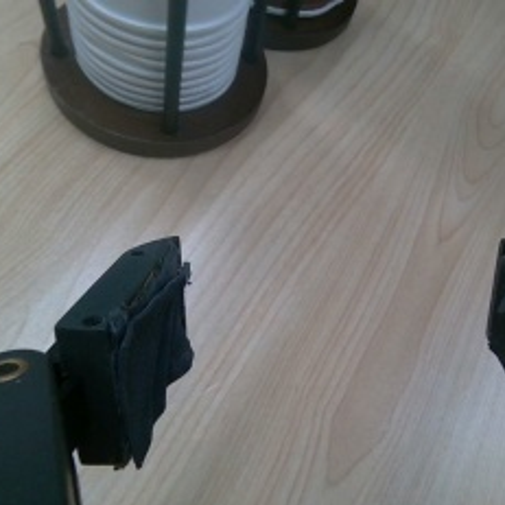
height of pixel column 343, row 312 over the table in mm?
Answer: Its height is 0 mm.
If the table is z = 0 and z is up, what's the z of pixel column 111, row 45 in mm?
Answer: It's 43 mm up.
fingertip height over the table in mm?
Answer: I'd estimate 86 mm.
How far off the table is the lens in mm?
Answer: It's 187 mm up.
